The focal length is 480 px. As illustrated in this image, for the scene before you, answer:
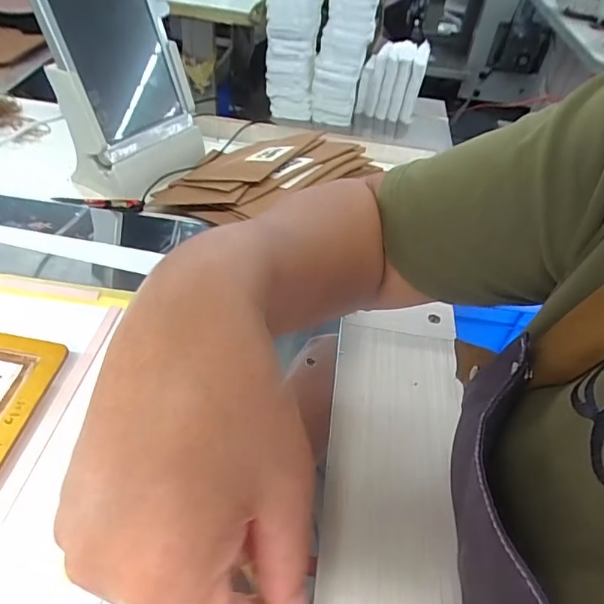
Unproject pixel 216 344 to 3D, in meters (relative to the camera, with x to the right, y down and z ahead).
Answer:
(-0.026, 0.013, 0.144)

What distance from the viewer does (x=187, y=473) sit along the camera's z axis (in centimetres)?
12.7

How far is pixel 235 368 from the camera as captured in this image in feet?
0.468

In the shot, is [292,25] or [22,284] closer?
[22,284]

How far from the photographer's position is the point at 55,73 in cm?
51.3

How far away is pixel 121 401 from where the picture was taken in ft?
0.461

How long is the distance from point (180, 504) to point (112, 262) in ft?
1.259

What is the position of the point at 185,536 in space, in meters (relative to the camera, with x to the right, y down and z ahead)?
(-0.030, 0.061, 0.120)

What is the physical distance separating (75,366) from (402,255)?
25.8 cm

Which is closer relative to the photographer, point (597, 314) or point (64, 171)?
point (597, 314)

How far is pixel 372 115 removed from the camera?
5.636 ft

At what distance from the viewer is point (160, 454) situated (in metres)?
0.128

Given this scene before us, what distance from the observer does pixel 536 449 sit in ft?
0.718

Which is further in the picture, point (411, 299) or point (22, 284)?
point (22, 284)

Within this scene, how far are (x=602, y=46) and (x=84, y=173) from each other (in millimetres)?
2050

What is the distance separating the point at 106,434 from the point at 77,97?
48.4 centimetres

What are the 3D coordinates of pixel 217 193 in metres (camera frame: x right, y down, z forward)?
(-0.092, -0.116, 0.536)

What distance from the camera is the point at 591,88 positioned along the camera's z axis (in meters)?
0.253

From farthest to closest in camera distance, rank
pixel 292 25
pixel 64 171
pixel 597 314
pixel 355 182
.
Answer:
pixel 292 25
pixel 64 171
pixel 355 182
pixel 597 314

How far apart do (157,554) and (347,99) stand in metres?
1.661

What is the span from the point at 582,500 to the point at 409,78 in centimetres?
167.0

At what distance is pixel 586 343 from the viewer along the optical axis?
224 mm

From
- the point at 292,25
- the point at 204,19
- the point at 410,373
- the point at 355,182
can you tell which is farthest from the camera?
the point at 204,19
